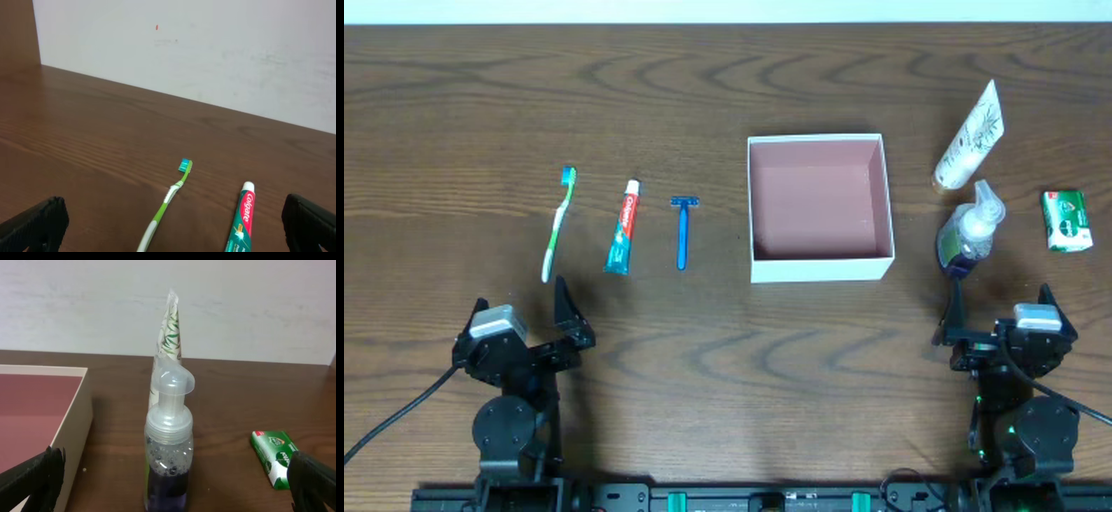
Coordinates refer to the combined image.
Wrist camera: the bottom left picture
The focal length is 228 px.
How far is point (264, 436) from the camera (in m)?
0.336
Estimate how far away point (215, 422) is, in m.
0.399
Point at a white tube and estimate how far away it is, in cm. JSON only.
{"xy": [166, 333], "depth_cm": 25.5}
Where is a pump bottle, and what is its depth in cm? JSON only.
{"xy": [168, 452], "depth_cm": 18.8}
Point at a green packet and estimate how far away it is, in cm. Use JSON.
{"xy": [273, 457], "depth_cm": 30.1}
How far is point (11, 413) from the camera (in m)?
0.357
